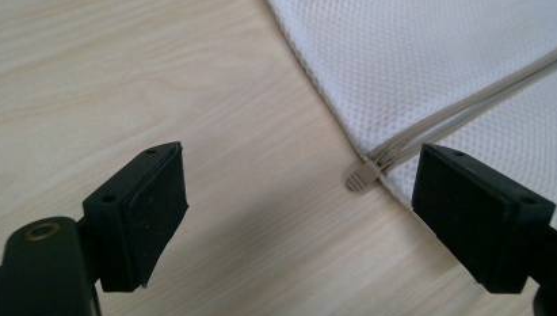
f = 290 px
Camera-to-surface at x=18, y=174 range?

Looking through the camera, the surface at x=18, y=174 is about 136 mm away.

So how far away from us is the surface at x=329, y=130 in this picture?

The depth at the surface at x=329, y=130 is 165 mm.

What depth would a depth sensor at the camera report for the surface at x=363, y=107?

Looking through the camera, the surface at x=363, y=107 is about 170 mm away.

What's the z-distance of the surface at x=86, y=61 from the camera?

The distance from the camera to the surface at x=86, y=61 comes out to 155 mm.

What distance separates the surface at x=507, y=297 from the camera?

The range from the camera to the surface at x=507, y=297 is 153 mm.

Say how far the surface at x=86, y=61 is from the surface at x=271, y=251.

Straight-line distance, the surface at x=86, y=61 to the surface at x=271, y=251: 139 mm.

Measure the surface at x=507, y=297 to the surface at x=18, y=174, straight line.

As the crow flies, the surface at x=507, y=297 to the surface at x=18, y=174 is 251 mm.

